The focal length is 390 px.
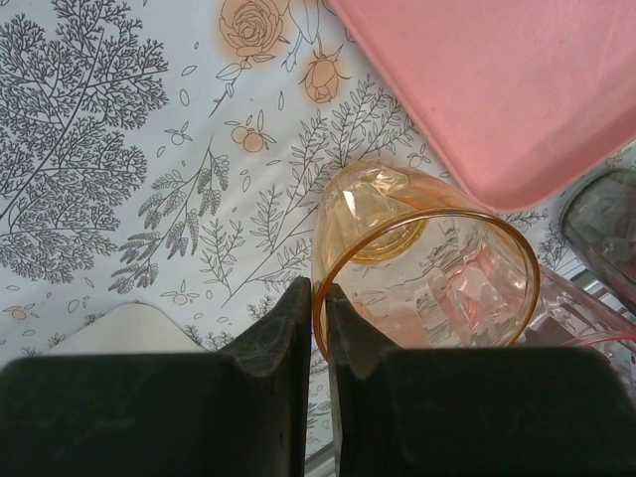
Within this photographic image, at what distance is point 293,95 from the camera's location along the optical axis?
0.608ft

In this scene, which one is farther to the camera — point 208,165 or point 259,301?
point 259,301

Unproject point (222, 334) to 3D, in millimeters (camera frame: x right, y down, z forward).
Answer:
(-60, 62, 253)

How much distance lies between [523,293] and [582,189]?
0.359ft

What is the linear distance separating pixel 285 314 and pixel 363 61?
0.13 meters

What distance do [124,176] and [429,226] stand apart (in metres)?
0.16

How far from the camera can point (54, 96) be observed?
174 millimetres

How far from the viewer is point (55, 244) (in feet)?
0.69

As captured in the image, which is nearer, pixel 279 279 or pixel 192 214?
pixel 192 214

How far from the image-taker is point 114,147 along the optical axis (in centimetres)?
18.8

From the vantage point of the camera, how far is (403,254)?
0.20 metres

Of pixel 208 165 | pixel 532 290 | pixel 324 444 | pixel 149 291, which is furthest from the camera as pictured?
pixel 324 444

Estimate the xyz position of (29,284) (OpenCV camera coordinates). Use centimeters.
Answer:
(-16.3, 2.6, 22.0)

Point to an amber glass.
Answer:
[397, 213]

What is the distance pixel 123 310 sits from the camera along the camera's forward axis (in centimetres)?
22.9

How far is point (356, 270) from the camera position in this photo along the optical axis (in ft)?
0.66

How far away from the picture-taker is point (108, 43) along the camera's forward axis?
0.546ft

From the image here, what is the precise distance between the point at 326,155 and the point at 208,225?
0.07m
